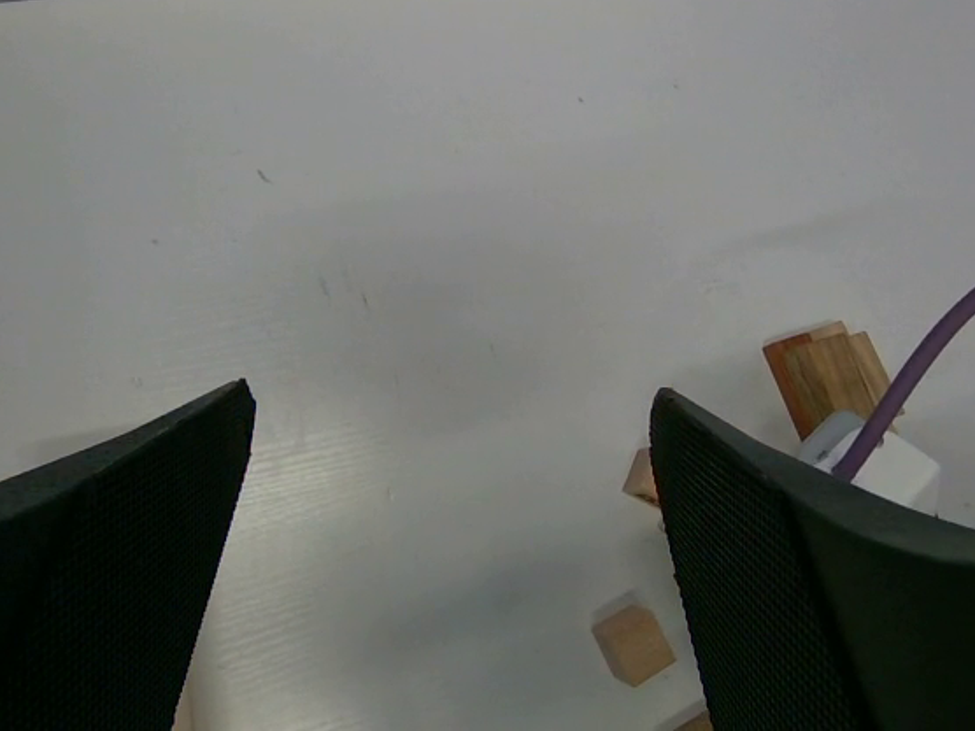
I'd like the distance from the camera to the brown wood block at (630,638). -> 38cm
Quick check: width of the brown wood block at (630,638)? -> 4cm
